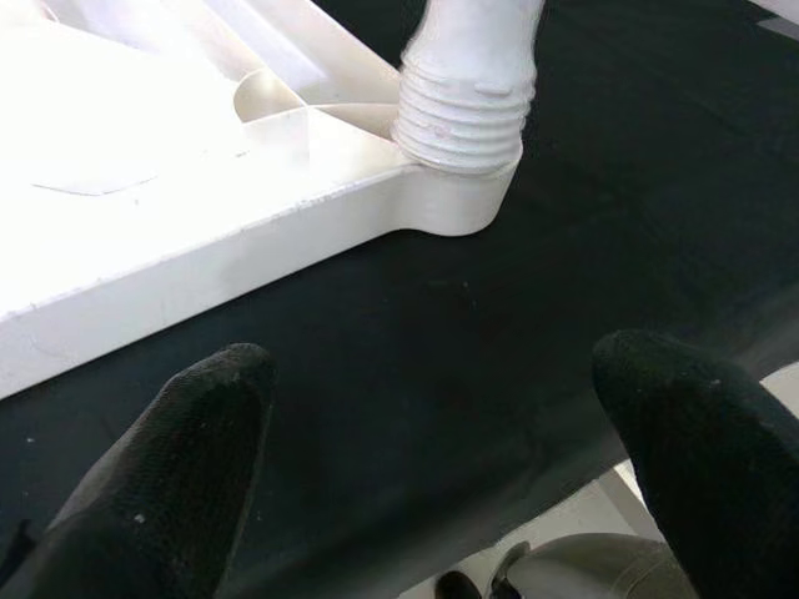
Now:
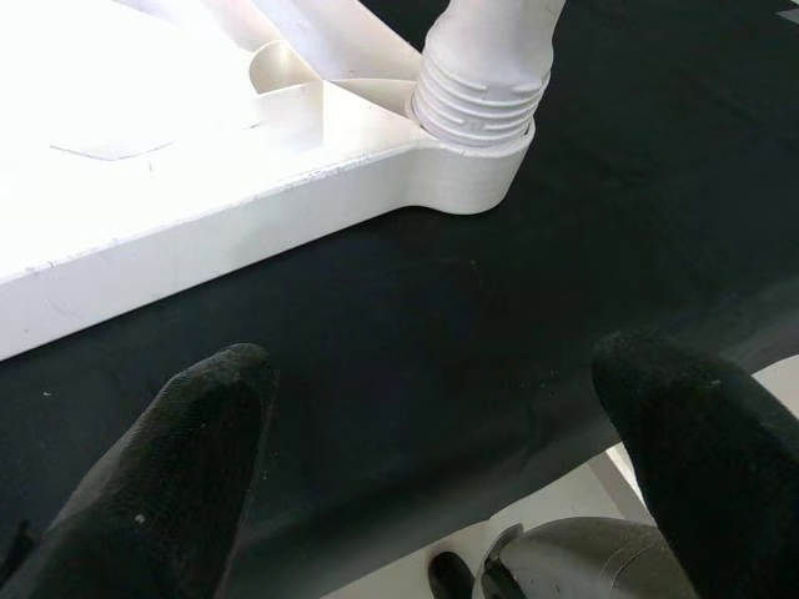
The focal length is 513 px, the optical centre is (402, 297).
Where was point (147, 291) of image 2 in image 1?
[135, 328]
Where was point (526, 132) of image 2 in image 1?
[514, 150]
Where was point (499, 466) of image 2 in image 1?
[502, 493]
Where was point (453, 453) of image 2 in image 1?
[454, 482]
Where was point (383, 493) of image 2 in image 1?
[383, 528]
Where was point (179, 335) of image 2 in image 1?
[168, 371]
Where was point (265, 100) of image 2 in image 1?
[250, 129]
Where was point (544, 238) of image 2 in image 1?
[538, 256]
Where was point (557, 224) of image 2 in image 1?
[549, 241]
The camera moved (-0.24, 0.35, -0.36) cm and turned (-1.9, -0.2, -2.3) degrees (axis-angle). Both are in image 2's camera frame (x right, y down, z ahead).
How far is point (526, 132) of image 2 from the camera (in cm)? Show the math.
In image 1: (514, 150)
Lens distortion: small
Without the rotation = (514, 150) rotated by (1.9, 0.2, 2.3) degrees = (523, 136)
Disparity in y = 136 − 132 = 4 px, too small to triangulate
Depth by eye ≈ 22.3 cm
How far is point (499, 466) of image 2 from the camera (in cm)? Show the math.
In image 1: (502, 493)
Lens distortion: small
Without the rotation = (502, 493) rotated by (1.9, 0.2, 2.3) degrees = (495, 478)
Disparity in y = 478 − 466 = 12 px
Pixels from centre = 478 − 297 = 181 px
Depth = (focal length × move down − pixels from centre × move ahead) / disparity = (513 × 0.35 − 181 × (-0.36)) / 12 = (179.55 − (-65.16)) / 12 = 244.71 / 12 = 20.4 cm
